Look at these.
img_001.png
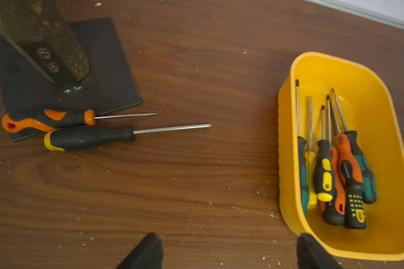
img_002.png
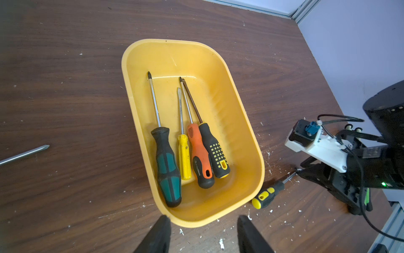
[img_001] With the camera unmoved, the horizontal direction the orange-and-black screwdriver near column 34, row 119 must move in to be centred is right.
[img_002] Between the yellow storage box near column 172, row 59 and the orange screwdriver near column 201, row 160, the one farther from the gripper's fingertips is the yellow storage box.
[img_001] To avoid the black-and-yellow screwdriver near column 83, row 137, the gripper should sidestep right.
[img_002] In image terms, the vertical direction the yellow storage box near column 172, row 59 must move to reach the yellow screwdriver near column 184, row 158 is down.
